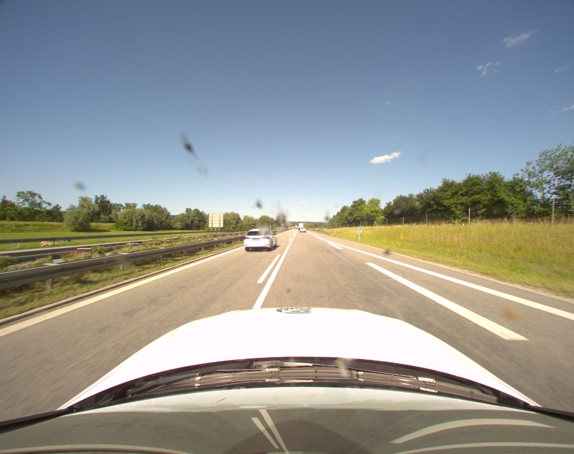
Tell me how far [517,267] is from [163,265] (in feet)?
43.0

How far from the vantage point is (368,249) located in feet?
45.8

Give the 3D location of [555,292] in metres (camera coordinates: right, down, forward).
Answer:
(5.99, 1.48, 4.86)

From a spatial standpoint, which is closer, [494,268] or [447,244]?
[494,268]

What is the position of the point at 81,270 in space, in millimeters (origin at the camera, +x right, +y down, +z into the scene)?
(-5260, 1099, 5393)

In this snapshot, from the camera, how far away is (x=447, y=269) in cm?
740

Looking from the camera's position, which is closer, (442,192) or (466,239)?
(466,239)

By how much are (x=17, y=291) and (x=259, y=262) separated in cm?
663

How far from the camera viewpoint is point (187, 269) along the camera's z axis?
313 inches

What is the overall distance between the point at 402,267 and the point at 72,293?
31.2ft

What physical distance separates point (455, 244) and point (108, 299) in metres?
16.6

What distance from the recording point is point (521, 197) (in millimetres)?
34675

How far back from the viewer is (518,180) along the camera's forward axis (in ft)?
113

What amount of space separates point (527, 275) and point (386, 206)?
70.7 metres

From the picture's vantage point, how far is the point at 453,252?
12.3 m

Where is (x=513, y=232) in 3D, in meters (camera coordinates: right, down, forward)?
(12.08, 0.35, 11.66)

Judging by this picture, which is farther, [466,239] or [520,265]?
[466,239]

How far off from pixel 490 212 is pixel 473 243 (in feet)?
127

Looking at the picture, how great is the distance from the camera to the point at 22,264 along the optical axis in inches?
198

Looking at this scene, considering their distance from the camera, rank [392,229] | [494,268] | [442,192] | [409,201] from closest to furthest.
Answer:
1. [494,268]
2. [392,229]
3. [442,192]
4. [409,201]

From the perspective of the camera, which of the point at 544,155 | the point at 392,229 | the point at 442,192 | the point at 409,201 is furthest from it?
the point at 409,201

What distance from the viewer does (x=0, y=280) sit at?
3.99m

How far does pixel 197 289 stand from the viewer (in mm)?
5455
